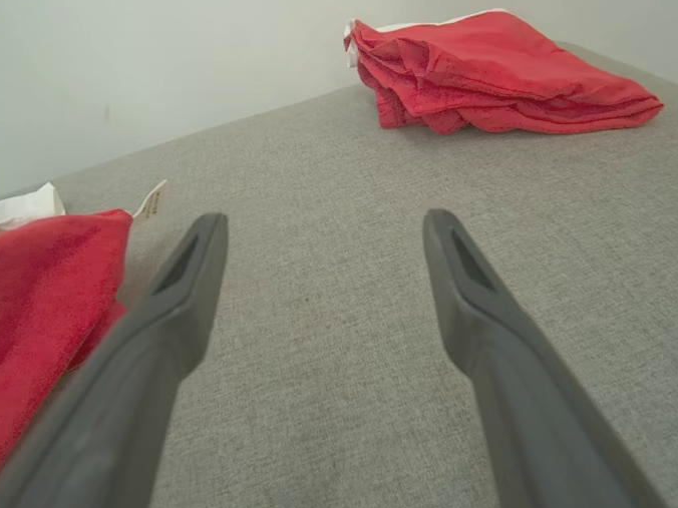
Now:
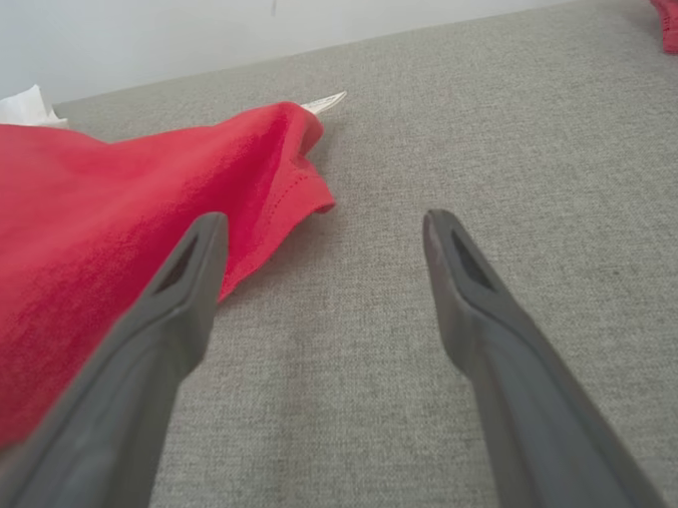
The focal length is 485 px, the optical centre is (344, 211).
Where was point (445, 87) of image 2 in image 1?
[225, 175]
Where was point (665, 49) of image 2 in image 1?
[382, 126]
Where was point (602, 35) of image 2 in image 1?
[347, 118]
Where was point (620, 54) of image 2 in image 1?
[353, 133]
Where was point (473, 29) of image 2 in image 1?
[261, 121]
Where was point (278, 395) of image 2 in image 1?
hidden
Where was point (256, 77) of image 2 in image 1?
[78, 183]
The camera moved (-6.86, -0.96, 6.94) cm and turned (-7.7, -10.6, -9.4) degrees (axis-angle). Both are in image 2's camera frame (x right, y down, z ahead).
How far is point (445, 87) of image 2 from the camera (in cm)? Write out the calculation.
In image 1: (225, 175)
Lens distortion: small
With the camera's turn undone = (225, 175) rotated by (7.7, 10.6, 9.4) degrees = (328, 99)
Shift in x = 328 − 445 = -117 px
Pixels from centre = 328 − 344 = -16 px
Depth = (focal length × move right − pixels from centre × move ahead) ÷ shift = (485 × (-6.86) − (-16) × 6.94) ÷ (-117) = (-3327.1 − (-111.04)) ÷ (-117) = -3216.06 ÷ (-117) = 27.5 cm
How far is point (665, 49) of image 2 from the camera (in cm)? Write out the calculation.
In image 1: (382, 126)
Lens distortion: small
With the camera's turn undone = (382, 126) rotated by (7.7, 10.6, 9.4) degrees = (497, 68)
Shift in x = 497 − 665 = -168 px
Pixels from centre = 497 − 344 = 153 px
Depth = (focal length × move right − pixels from centre × move ahead) ÷ shift = (485 × (-6.86) − 153 × 6.94) ÷ (-168) = (-3327.1 − 1061.82) ÷ (-168) = -4388.92 ÷ (-168) = 26.1 cm
